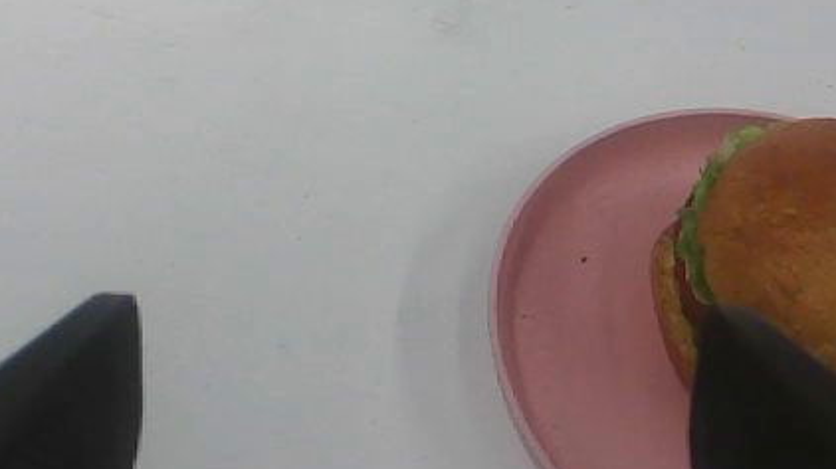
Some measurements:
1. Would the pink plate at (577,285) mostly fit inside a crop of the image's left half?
no
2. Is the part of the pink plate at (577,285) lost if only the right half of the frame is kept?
no
